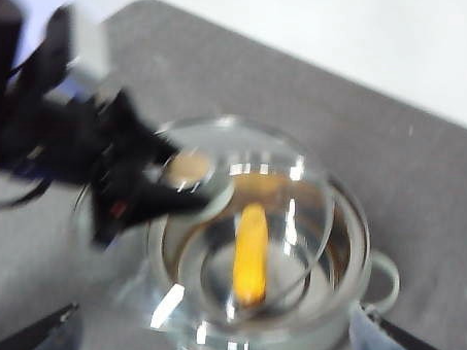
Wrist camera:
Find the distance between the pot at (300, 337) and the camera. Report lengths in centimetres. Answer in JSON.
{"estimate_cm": 42.8}

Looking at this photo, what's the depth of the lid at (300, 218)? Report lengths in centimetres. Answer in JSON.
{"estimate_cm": 55.6}

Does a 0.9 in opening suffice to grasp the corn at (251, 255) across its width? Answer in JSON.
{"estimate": false}

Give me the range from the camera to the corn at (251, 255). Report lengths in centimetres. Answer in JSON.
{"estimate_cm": 53.0}

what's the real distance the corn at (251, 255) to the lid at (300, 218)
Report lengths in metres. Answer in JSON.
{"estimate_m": 0.079}

